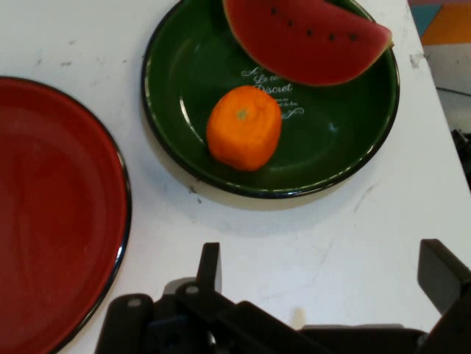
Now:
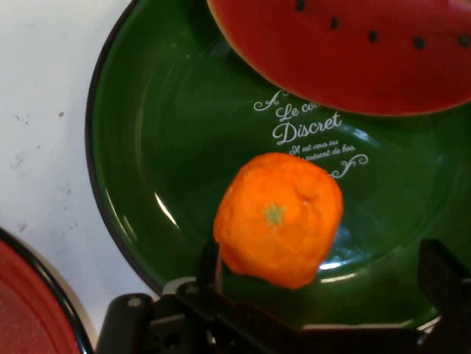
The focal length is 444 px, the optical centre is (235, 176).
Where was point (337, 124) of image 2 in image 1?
[289, 89]
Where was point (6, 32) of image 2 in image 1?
[97, 10]
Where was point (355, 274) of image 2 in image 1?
[285, 171]
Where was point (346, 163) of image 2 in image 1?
[291, 111]
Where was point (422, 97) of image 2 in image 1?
[335, 73]
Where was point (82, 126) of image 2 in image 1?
[136, 70]
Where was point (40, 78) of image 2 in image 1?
[115, 39]
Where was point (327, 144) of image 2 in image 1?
[282, 99]
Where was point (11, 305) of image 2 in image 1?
[81, 157]
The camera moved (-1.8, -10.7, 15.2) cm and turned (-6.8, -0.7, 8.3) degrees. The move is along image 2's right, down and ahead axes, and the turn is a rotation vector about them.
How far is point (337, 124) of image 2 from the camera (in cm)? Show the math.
In image 1: (289, 89)
Lens distortion: small
Without the rotation = (289, 89) rotated by (6.8, 0.7, -8.3) degrees = (279, 25)
Parallax in y = 25 − 124 = -99 px
Pixels from centre = 25 − 176 = -151 px
Depth = (focal length × move down − pixels from centre × move ahead) ÷ parallax = (444 × (-10.7) − (-151) × 15.2) ÷ (-99) = (-4750.8 − (-2295.2)) ÷ (-99) = -2455.6 ÷ (-99) = 24.8 cm
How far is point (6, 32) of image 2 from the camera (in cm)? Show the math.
In image 1: (97, 10)
Lens distortion: small
Without the rotation = (97, 10) rotated by (6.8, 0.7, -8.3) degrees = (69, -29)
Parallax in x = 69 − 6 = 63 px
Pixels from centre = 69 − 235 = -166 px
Depth = (focal length × move right − pixels from centre × move ahead) ÷ parallax = (444 × (-1.8) − (-166) × 15.2) ÷ 63 = (-799.2 − (-2523.2)) ÷ 63 = 1724 ÷ 63 = 27.4 cm
